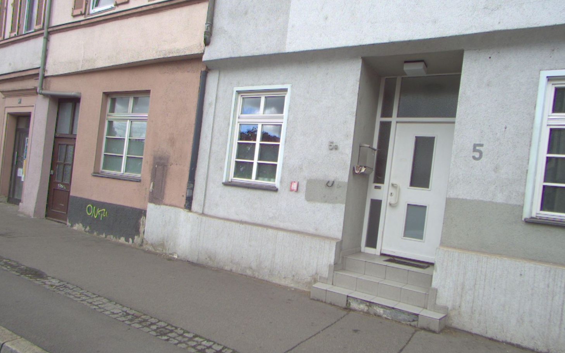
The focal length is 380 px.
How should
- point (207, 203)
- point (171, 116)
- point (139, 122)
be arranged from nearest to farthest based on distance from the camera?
point (207, 203) → point (171, 116) → point (139, 122)

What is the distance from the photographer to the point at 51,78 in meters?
9.82

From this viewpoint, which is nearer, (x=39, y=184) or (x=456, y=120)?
(x=456, y=120)

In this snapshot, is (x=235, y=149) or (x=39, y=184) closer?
(x=235, y=149)

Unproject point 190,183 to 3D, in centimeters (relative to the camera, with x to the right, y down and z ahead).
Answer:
(-172, 14, 712)

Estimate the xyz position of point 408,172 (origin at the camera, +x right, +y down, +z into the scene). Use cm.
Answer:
(201, -5, 613)

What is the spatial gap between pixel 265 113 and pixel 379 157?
2.09 m

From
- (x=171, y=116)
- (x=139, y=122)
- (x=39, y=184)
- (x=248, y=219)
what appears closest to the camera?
(x=248, y=219)

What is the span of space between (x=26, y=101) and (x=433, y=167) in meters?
10.5

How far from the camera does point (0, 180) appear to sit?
435 inches

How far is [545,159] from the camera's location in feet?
14.7

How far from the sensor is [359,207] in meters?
6.08

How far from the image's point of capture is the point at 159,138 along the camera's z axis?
25.4ft

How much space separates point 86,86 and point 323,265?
23.3 feet

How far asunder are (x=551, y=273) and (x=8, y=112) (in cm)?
1312

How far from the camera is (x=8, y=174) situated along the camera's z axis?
11185 millimetres

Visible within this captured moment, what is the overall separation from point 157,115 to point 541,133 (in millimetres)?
6498

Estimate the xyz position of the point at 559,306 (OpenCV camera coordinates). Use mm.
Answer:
(2959, 1342, 4038)

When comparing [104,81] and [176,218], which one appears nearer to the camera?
[176,218]

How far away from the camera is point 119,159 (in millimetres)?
8579

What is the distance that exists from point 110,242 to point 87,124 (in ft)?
9.37

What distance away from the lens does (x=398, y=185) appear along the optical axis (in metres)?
6.12

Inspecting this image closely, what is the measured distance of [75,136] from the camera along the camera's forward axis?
962 centimetres
